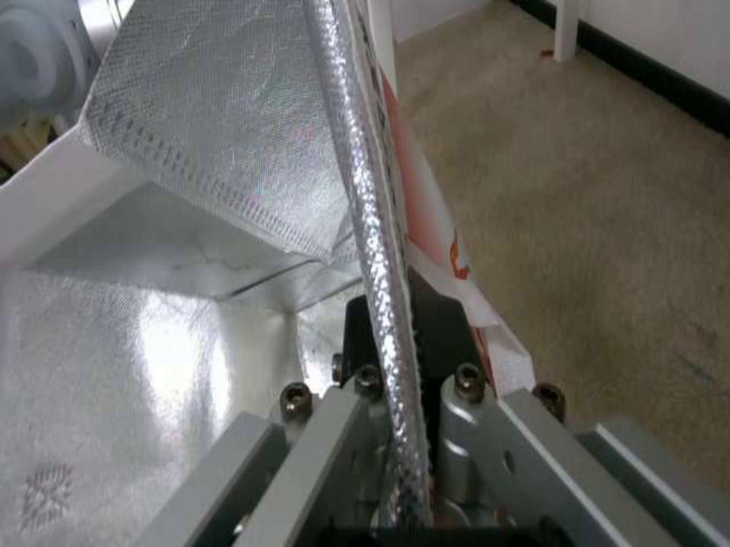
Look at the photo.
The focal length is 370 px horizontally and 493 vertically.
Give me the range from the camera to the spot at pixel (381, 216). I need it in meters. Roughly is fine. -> 0.10m
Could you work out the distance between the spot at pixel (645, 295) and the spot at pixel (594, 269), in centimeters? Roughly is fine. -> 8cm
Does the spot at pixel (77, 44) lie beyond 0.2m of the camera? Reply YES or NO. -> YES
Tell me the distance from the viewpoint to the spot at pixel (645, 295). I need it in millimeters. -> 601mm
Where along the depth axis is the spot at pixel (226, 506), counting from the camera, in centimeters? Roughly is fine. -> 7cm
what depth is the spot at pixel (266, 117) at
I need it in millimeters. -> 153mm
